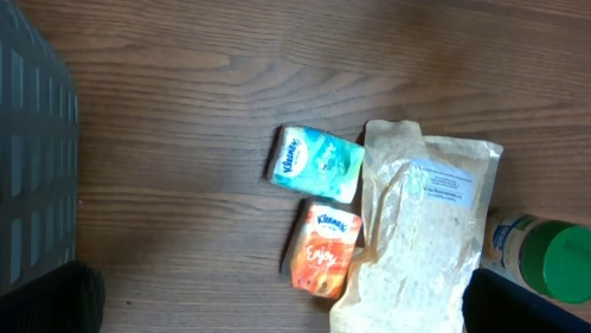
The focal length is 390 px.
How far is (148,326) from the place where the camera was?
33.1 cm

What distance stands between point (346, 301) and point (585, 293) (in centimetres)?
19.9

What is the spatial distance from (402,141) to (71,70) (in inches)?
11.33

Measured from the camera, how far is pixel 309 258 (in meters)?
0.334

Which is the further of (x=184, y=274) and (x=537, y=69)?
(x=537, y=69)

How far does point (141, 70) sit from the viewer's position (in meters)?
0.318

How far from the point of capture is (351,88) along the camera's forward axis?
36.4 cm

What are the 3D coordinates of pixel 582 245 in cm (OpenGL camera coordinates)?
(23.9, -6.6, -33.0)

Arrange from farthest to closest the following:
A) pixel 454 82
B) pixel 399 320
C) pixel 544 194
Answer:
pixel 544 194 > pixel 454 82 > pixel 399 320

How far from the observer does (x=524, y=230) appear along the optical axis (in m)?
0.352

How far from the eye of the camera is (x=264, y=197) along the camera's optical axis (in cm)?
34.9

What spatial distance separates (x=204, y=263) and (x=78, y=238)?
0.347 ft

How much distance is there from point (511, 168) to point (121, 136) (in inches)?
15.16

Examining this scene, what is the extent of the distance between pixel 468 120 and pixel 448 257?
140 millimetres

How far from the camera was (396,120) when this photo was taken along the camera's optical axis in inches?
14.83

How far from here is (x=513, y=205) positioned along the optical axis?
1.358 ft

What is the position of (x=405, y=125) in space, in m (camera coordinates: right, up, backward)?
(0.101, 0.038, -0.357)

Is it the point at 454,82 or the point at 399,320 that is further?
the point at 454,82

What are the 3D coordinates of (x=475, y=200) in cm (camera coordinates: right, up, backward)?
(16.9, -3.2, -36.8)

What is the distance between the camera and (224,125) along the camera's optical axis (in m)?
0.337

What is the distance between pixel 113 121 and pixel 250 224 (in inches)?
5.80

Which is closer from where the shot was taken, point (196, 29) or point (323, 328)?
point (196, 29)

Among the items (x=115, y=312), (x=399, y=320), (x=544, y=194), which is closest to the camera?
(x=115, y=312)
